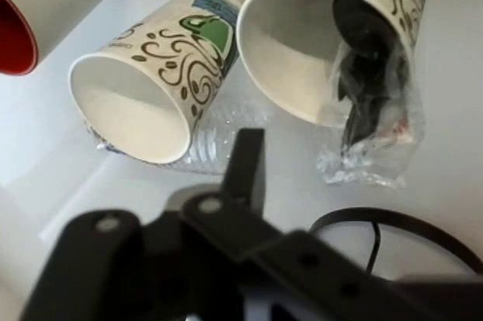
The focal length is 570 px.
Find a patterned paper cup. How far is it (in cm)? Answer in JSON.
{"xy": [137, 108], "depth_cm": 39.6}
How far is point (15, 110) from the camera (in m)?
0.635
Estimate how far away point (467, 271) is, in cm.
48.5
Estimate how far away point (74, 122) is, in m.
0.602
